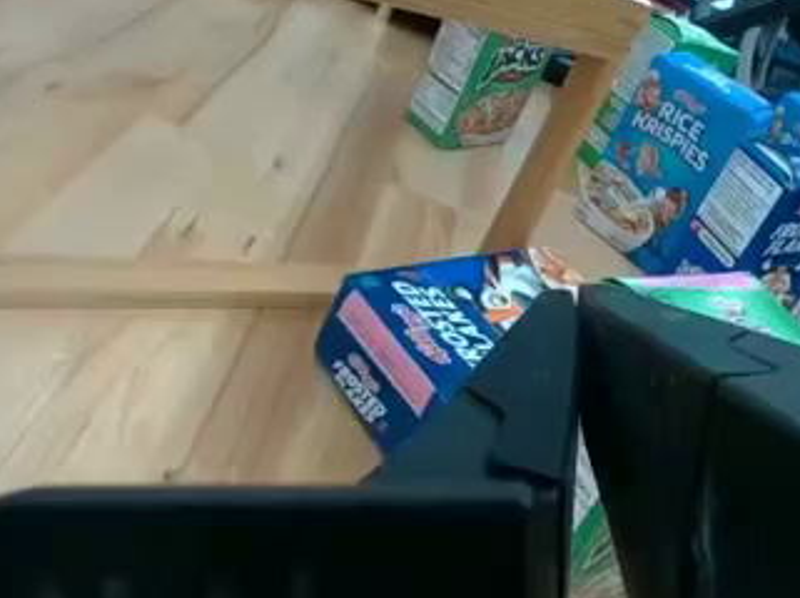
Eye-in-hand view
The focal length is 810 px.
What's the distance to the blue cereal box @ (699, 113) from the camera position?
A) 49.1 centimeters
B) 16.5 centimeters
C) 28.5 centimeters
A
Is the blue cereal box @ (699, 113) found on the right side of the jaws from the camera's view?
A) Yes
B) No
A
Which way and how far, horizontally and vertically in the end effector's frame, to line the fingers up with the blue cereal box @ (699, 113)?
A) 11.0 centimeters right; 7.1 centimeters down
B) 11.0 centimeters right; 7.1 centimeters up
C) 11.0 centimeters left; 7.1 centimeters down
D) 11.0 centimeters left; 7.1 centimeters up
A
